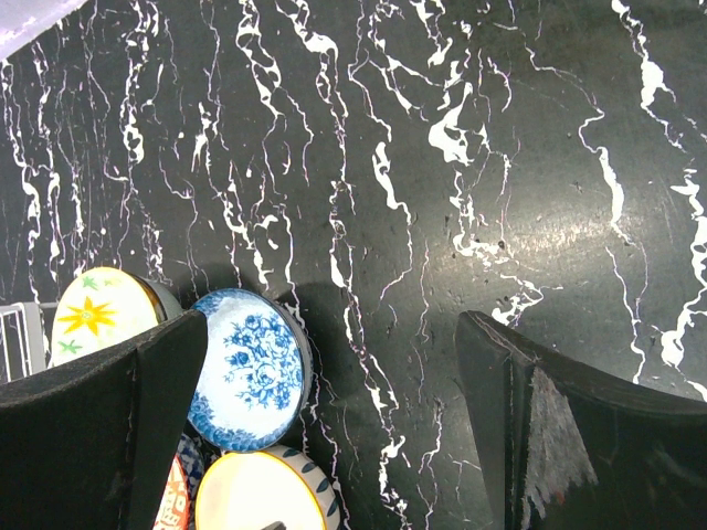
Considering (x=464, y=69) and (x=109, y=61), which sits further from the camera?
(x=109, y=61)

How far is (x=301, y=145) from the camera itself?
1.173ft

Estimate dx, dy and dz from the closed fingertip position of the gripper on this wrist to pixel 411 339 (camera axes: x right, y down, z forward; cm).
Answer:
(5.0, 3.4, 16.7)

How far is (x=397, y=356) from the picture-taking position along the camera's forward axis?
32.1cm

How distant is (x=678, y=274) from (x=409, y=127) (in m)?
0.198

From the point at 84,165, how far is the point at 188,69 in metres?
0.163

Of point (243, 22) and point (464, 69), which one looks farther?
point (243, 22)

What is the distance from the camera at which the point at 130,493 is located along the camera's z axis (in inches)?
3.71

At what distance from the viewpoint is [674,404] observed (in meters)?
0.069

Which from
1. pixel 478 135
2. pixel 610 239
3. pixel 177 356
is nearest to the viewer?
pixel 177 356

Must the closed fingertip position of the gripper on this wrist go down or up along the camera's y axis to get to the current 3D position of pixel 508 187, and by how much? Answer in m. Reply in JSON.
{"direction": "up", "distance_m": 0.072}

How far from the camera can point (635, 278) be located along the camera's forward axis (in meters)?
0.263

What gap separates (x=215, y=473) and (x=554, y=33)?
0.387 m

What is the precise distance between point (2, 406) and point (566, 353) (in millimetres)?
286

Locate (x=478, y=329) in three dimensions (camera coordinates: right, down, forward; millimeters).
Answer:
(36, 18, 127)

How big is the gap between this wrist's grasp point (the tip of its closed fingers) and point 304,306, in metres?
0.206

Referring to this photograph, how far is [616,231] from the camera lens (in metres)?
0.267

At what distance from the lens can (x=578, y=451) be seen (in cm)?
7.5

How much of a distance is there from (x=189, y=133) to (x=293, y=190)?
0.130 metres

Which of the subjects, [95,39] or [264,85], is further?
[95,39]

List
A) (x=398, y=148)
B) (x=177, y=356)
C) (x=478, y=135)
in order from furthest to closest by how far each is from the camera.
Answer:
1. (x=398, y=148)
2. (x=478, y=135)
3. (x=177, y=356)

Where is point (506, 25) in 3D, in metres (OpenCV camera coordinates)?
(0.105, -0.167, 0.296)

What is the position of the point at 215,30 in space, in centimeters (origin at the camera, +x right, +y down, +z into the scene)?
(-12.7, -22.0, 39.7)

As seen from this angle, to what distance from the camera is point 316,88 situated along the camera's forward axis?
0.353 m

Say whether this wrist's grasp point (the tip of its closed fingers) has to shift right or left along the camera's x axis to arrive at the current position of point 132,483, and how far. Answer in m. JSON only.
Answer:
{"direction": "left", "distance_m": 0.041}

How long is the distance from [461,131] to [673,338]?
186 mm

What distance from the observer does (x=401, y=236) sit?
0.322 meters
